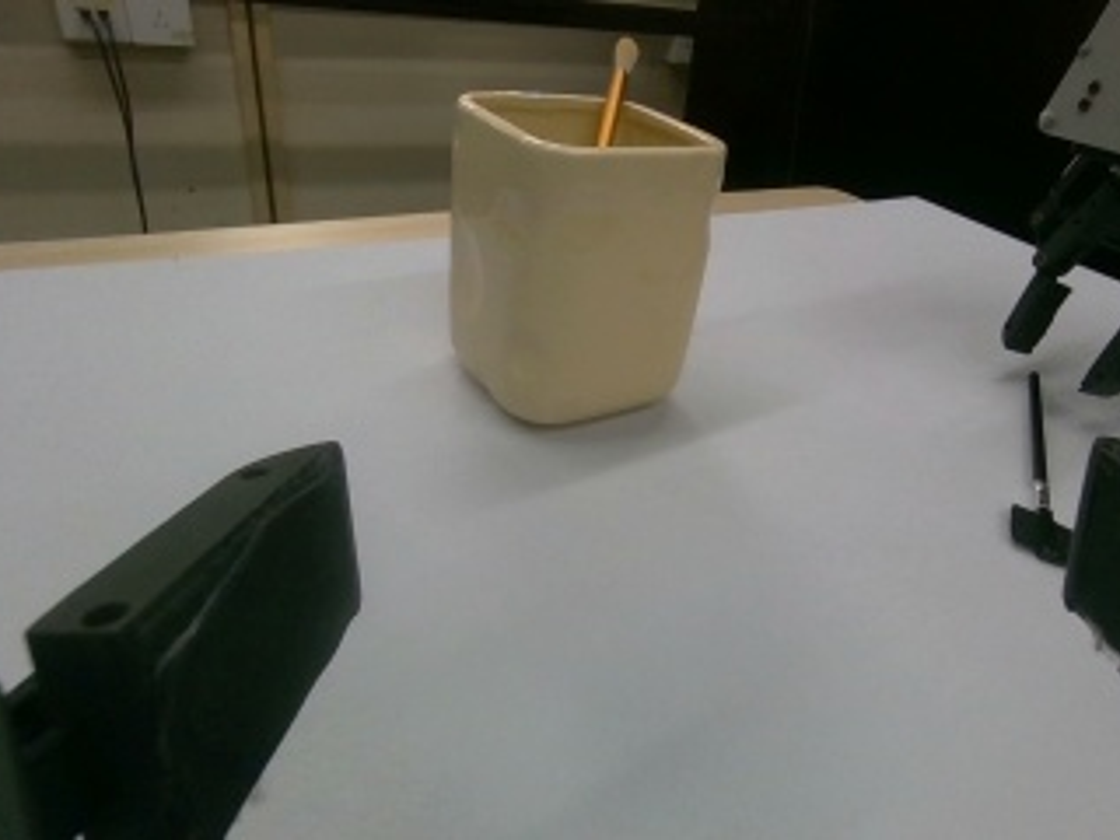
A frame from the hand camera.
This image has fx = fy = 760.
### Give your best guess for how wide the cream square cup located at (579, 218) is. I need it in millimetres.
~97 millimetres

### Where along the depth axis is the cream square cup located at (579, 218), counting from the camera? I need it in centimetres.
~24.7 centimetres

